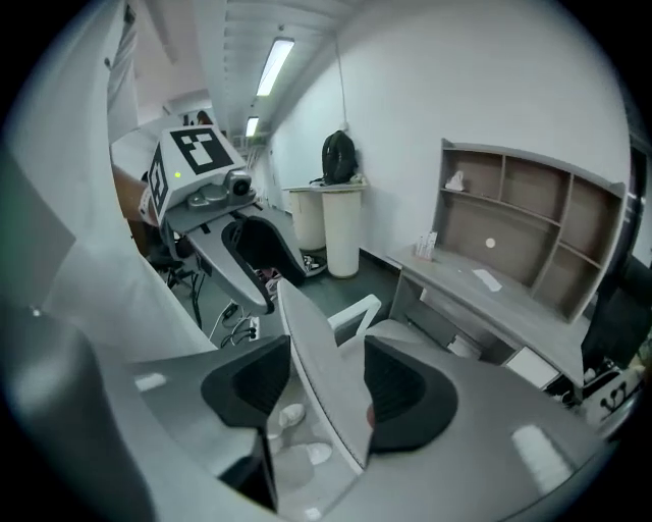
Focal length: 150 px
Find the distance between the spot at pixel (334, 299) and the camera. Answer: 1.12 m
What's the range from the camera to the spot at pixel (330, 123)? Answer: 1.39 m
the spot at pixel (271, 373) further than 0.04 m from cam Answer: Yes
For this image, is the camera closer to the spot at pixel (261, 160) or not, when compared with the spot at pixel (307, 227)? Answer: No
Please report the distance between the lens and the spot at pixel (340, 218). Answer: 1.10 m
